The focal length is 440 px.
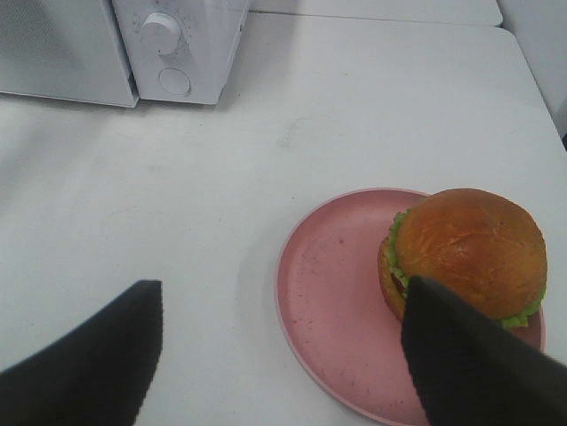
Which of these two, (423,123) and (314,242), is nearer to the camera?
(314,242)

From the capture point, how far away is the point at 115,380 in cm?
9.0

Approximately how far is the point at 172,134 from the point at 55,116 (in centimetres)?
14.6

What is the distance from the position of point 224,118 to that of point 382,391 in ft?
1.145

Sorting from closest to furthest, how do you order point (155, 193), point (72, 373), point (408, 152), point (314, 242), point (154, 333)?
point (72, 373), point (154, 333), point (314, 242), point (155, 193), point (408, 152)

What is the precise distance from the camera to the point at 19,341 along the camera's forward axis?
0.369m

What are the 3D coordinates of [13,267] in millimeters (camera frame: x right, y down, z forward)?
(-245, 49, 409)

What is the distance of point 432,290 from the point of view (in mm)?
108

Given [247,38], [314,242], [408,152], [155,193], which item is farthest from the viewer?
[247,38]

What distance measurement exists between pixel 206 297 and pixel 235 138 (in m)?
0.204

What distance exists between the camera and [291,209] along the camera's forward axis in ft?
1.490

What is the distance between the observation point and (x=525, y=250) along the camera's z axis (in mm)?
284

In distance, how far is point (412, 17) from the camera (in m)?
0.689

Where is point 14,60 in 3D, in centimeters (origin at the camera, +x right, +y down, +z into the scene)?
(-30.6, -17.3, 50.3)

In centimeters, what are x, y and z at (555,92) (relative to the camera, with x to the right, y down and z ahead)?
(34.0, -15.0, 55.4)

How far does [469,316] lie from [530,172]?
0.466 metres

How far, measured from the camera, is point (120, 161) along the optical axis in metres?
0.491

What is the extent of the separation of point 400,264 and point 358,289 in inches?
2.83

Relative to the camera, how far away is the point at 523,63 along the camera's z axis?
0.621 m

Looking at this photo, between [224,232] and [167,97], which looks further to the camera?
[167,97]

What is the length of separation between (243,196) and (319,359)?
0.184 meters

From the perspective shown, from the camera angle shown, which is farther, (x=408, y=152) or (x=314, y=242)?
(x=408, y=152)

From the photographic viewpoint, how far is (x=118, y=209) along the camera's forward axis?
0.450m
